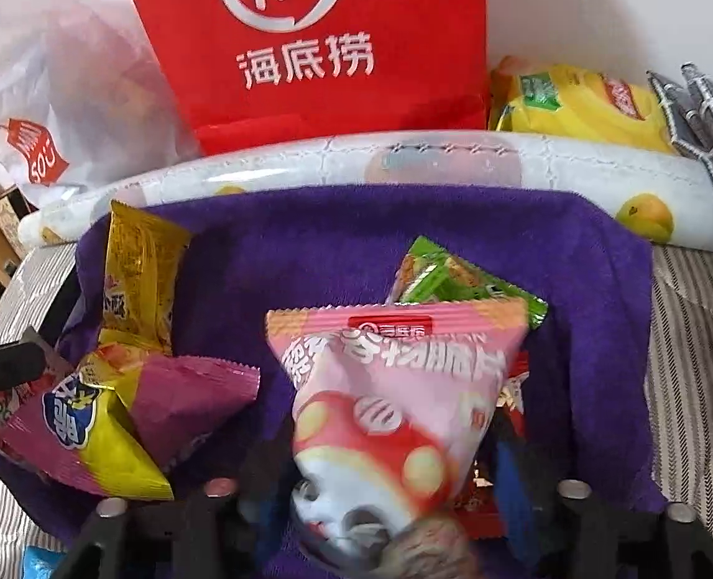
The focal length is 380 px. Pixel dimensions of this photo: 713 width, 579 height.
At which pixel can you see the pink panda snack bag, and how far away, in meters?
[389,417], 0.082 meters

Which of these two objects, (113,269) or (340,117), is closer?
(113,269)

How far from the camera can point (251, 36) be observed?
0.660 ft

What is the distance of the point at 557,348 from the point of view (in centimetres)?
14.9

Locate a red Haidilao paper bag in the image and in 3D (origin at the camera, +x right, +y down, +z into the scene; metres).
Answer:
(314, 7), at (-0.029, -0.164, 0.178)

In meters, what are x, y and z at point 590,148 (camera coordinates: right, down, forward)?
(0.131, -0.085, 0.179)

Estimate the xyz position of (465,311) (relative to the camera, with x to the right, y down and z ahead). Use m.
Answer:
(0.031, 0.006, 0.106)

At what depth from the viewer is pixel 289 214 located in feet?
0.713

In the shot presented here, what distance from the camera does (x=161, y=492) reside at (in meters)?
0.118

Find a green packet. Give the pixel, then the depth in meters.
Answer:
(457, 281), 0.140 meters

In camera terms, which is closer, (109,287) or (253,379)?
(253,379)

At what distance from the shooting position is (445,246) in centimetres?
19.4

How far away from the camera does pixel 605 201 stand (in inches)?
6.65

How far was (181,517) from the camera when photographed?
0.069m

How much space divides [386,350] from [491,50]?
0.309m

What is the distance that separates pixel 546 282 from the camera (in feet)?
0.554

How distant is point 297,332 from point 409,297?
0.040 m

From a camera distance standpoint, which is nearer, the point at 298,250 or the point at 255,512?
the point at 255,512

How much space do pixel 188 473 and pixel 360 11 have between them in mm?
256

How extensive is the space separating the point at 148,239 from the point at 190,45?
141 mm
